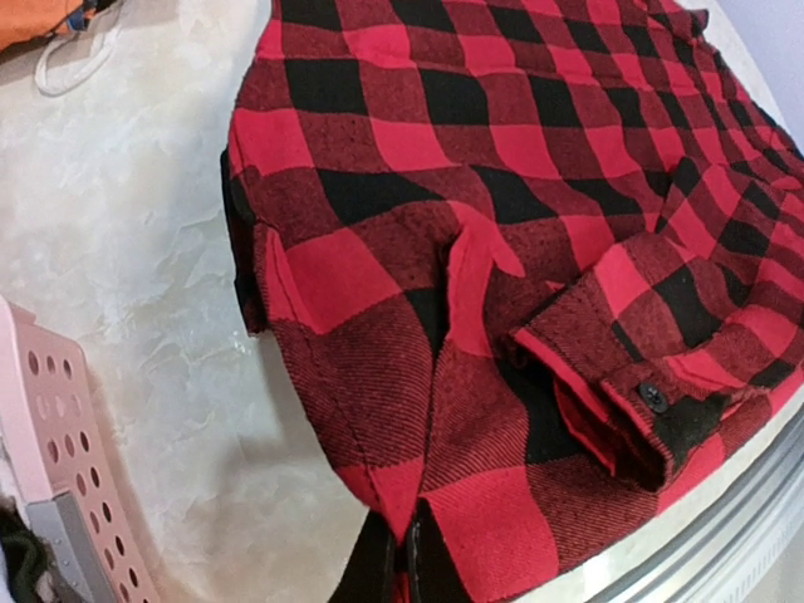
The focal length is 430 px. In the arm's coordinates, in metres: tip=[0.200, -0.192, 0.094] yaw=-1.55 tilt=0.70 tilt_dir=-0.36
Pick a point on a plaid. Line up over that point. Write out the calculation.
Plaid: at (518, 214)
Where the gripper would land: (337, 454)
Offset right in the image ≈ 0.084 m
Offset up in the image ≈ 0.115 m
Image right, in the arm's axes = (cos(yaw), sin(yaw)) = (cos(-1.55), sin(-1.55)) = (0.021, -1.000)
Image up, in the arm's axes = (-sin(yaw), cos(yaw)) = (1.000, 0.021)
Move = offset right × image right + offset up × image up = 0.084 × (0.021, -1.000) + 0.115 × (1.000, 0.021) = (0.117, -0.082) m
Goal = tip + move = (0.200, -0.192) + (0.117, -0.082) = (0.317, -0.274) m
Distance to move = √(0.117² + (-0.082)²) = 0.143 m
Lined up to begin with (within 0.02 m)? 0.143 ≥ 0.02, so no
